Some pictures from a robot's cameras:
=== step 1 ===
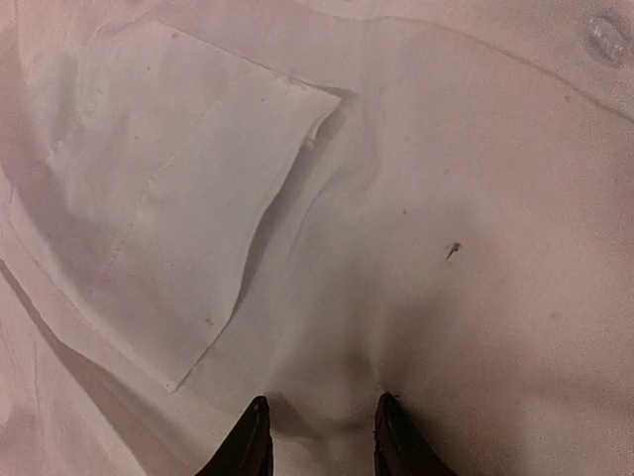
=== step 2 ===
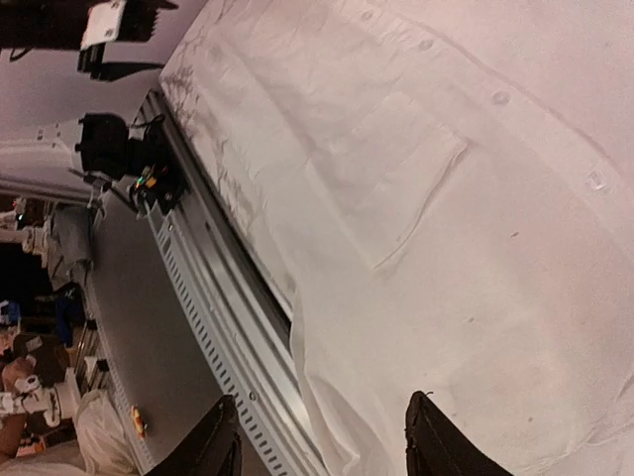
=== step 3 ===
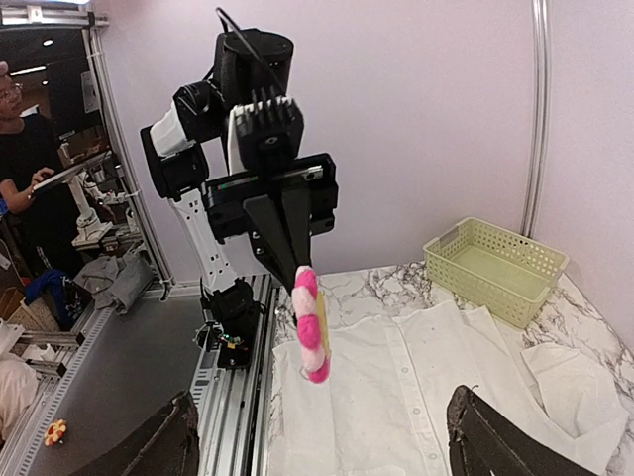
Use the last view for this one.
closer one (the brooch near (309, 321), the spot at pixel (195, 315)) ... the brooch near (309, 321)
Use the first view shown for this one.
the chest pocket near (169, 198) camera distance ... 12 centimeters
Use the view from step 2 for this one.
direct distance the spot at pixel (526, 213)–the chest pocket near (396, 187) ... 10 centimeters
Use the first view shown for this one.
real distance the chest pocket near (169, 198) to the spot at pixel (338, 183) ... 7 centimeters
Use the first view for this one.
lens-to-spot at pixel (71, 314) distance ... 13 centimeters
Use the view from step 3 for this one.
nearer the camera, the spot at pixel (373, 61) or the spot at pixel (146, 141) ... the spot at pixel (146, 141)
